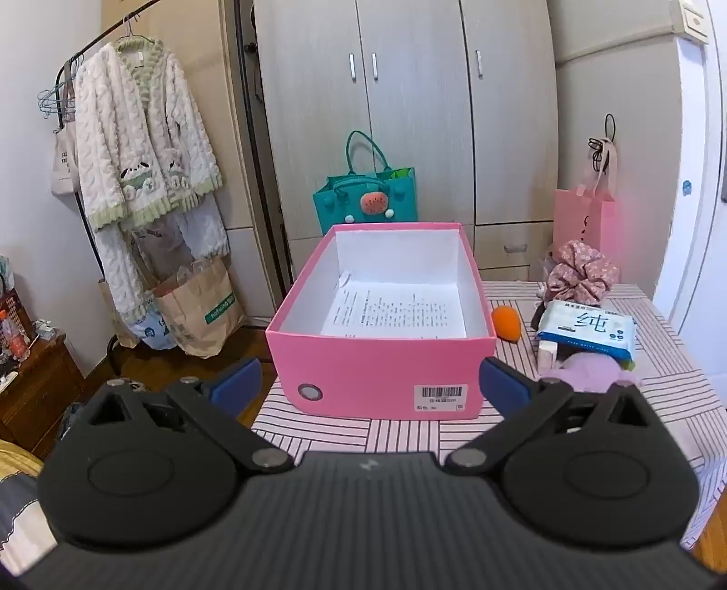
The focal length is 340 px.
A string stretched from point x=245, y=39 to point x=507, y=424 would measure 146.2cm.
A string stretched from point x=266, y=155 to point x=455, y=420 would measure 119.8cm.
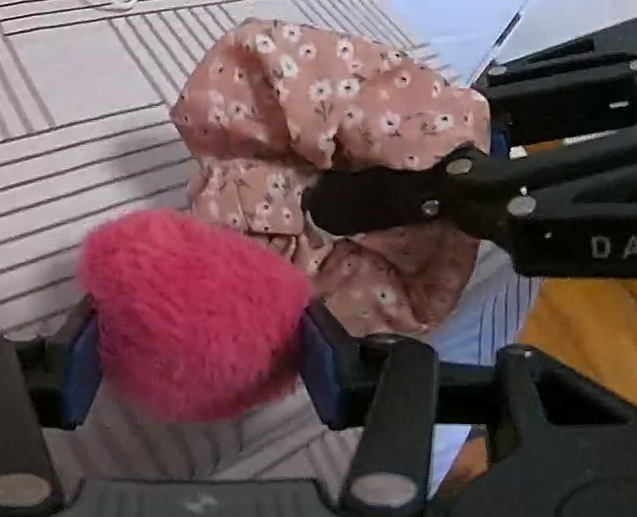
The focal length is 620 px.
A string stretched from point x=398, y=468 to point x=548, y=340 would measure 131.6cm.
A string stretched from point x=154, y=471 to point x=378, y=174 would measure 11.3cm.
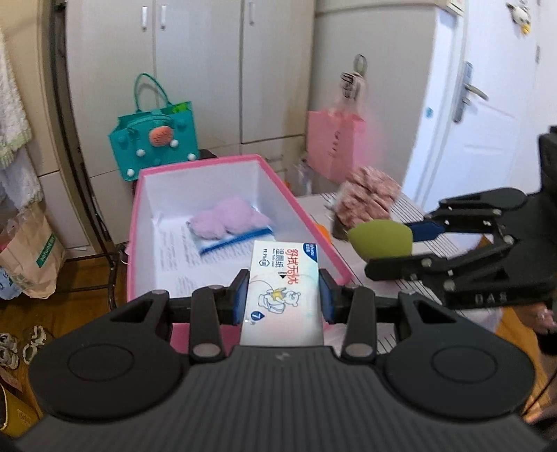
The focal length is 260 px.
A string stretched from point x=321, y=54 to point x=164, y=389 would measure 127.5cm.
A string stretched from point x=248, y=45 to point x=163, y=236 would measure 88.7cm.
